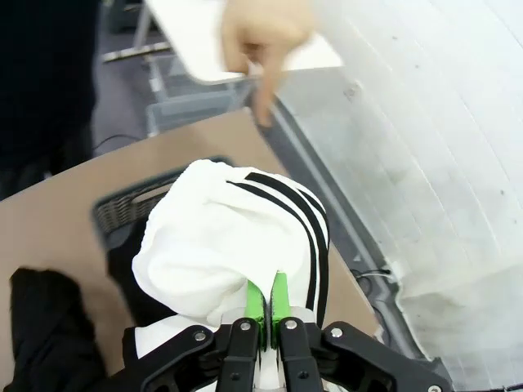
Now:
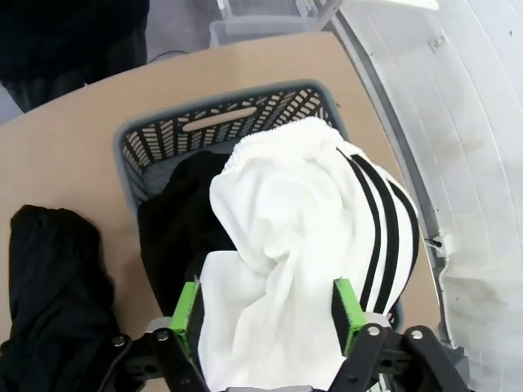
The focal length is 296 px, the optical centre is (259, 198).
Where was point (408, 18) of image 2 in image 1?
[322, 73]
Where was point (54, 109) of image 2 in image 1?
[32, 193]
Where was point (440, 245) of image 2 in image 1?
[389, 272]
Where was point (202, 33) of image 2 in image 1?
[140, 117]
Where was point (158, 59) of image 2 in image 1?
[103, 143]
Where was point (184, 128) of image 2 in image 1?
[133, 201]
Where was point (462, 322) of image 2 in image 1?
[431, 336]
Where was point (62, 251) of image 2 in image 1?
[54, 298]
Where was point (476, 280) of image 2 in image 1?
[431, 295]
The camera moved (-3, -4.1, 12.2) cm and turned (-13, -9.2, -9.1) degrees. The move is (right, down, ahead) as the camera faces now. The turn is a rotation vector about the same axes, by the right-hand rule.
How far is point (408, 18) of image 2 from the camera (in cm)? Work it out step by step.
Match in image 1: (322, 73)
Lens distortion: too large to triangulate
Depth by eye: about 120.8 cm
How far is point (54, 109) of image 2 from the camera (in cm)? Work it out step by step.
Match in image 1: (32, 193)
Lens distortion: too large to triangulate
Depth by eye: about 32.6 cm
